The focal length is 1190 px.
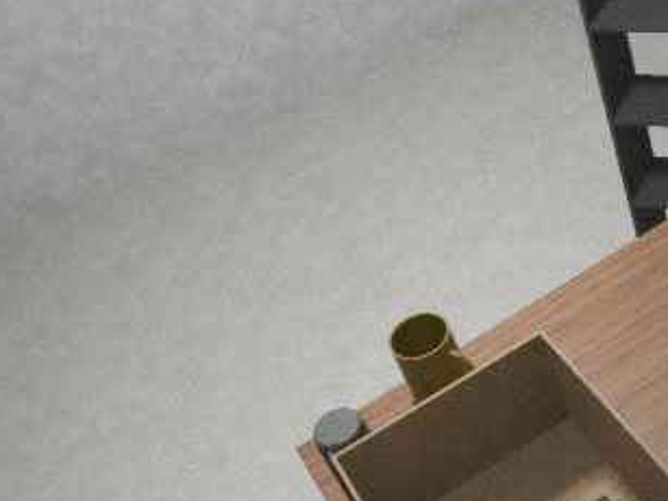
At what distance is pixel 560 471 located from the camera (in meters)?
1.48

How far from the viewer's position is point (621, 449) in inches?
53.68

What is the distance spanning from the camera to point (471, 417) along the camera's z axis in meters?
1.47

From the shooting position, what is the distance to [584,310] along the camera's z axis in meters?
1.68

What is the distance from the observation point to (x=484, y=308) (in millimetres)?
2911

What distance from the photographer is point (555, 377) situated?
1492 mm

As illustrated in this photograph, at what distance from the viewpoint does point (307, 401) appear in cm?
289.5
